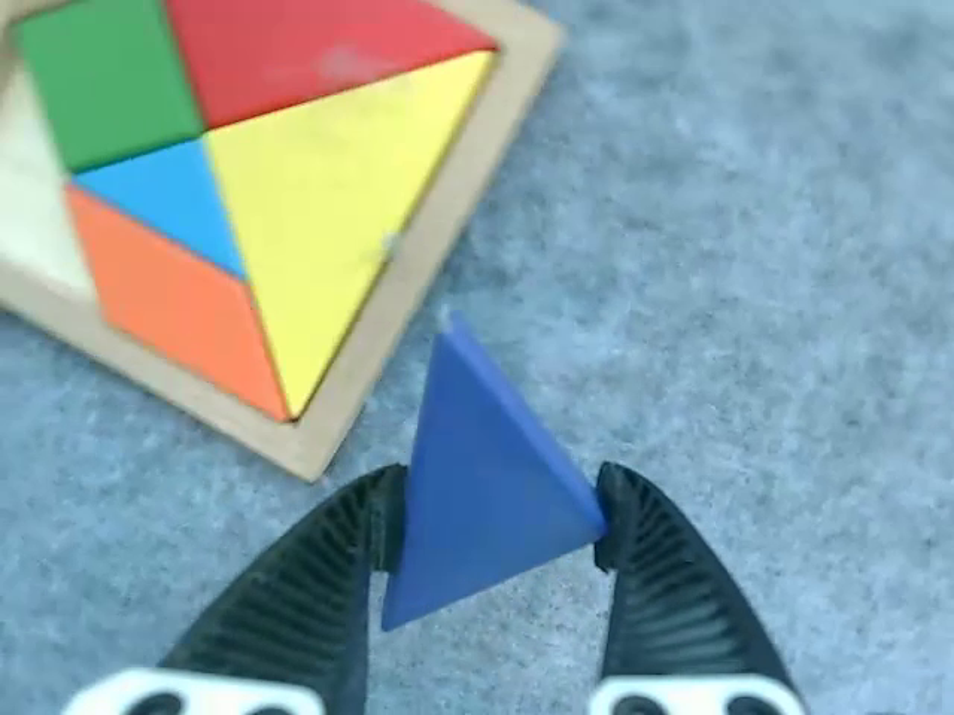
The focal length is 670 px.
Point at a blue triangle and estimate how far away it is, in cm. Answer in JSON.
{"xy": [164, 186], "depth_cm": 15.3}
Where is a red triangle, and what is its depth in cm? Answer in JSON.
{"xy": [260, 55], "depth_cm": 14.8}
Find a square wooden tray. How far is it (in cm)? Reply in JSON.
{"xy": [303, 446], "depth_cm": 16.1}
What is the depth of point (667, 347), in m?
0.160
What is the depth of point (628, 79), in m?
0.154
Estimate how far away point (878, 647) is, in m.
0.168
